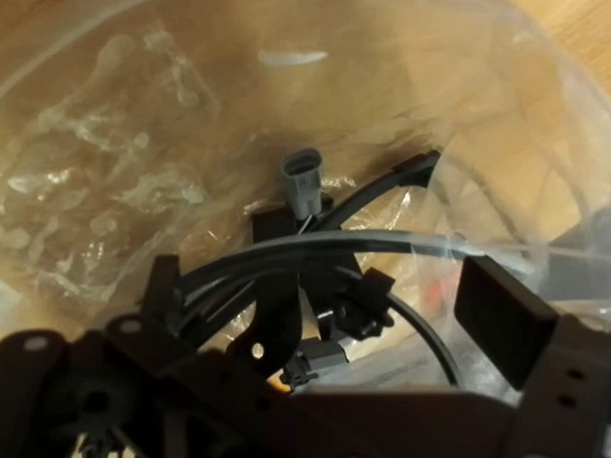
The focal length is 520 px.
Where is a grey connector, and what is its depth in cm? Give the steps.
Pixel: (300, 164)
Opposite edges: (301, 150), (301, 219)
Size in the image = 219 - 150 = 69 px
Real size: about 3.1 cm
Depth = focal length * real size / size in the image = 520 * 3.1 / 69 = 23.4 cm
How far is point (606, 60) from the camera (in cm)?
26.0
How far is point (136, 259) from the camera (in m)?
0.23
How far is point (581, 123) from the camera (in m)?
0.27
